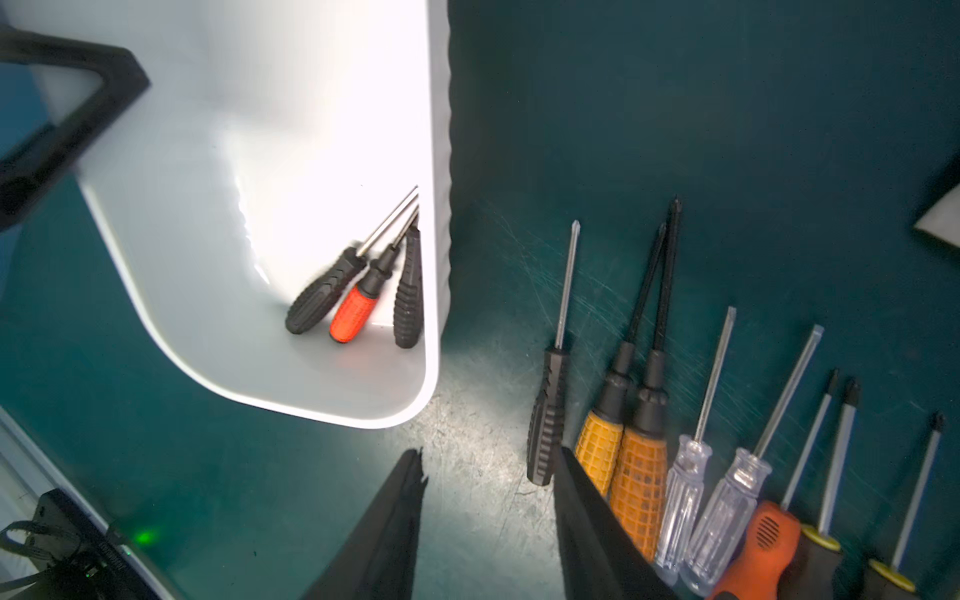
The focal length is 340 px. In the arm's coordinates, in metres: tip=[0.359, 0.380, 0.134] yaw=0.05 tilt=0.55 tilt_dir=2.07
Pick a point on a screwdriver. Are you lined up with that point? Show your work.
Screwdriver: at (545, 434)
Where the gripper would land: (536, 386)
Error right in the picture ≈ 0.006 m
Error up in the picture ≈ -0.021 m
Picture right, in the arm's axes = (cos(yaw), sin(yaw)) = (cos(0.05), sin(0.05)) = (0.999, 0.050)
Picture up, in the arm's axes = (-sin(yaw), cos(yaw)) = (-0.050, 0.999)
Move = error right × picture right + error up × picture up = 0.006 × (0.999, 0.050) + (-0.021) × (-0.050, 0.999) = (0.007, -0.021) m
Goal = tip + move = (0.359, 0.380) + (0.007, -0.021) = (0.366, 0.359) m
Length of the move = √(0.007² + (-0.021)²) = 0.022 m
Lined up (within 0.02 m)? 0.022 ≥ 0.02, so no
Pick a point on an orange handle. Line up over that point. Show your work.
Orange handle: at (355, 311)
Where the gripper would land: (536, 386)
Error right in the picture ≈ -0.107 m
Error up in the picture ≈ 0.042 m
Picture right, in the arm's axes = (cos(yaw), sin(yaw)) = (cos(0.05), sin(0.05)) = (0.999, 0.050)
Picture up, in the arm's axes = (-sin(yaw), cos(yaw)) = (-0.050, 0.999)
Move = error right × picture right + error up × picture up = -0.107 × (0.999, 0.050) + 0.042 × (-0.050, 0.999) = (-0.109, 0.037) m
Goal = tip + move = (0.359, 0.380) + (-0.109, 0.037) = (0.250, 0.417) m
Length of the move = √((-0.109)² + 0.037²) = 0.115 m
Lined up before moving (within 0.02 m)? 0.115 ≥ 0.02, so no
